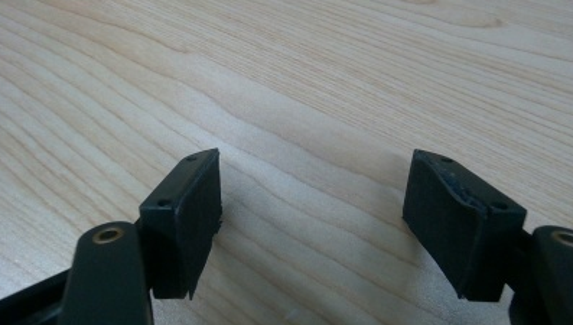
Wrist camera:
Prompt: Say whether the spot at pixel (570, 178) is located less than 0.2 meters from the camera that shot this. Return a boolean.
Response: True

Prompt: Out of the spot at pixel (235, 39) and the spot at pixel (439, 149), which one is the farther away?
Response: Looks like the spot at pixel (235, 39).

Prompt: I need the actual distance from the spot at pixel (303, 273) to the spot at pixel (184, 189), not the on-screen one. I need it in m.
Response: Approximately 0.050 meters.

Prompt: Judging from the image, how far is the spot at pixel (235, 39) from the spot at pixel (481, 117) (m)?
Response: ~0.112 meters

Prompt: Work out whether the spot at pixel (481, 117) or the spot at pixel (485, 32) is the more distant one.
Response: The spot at pixel (485, 32) is further.

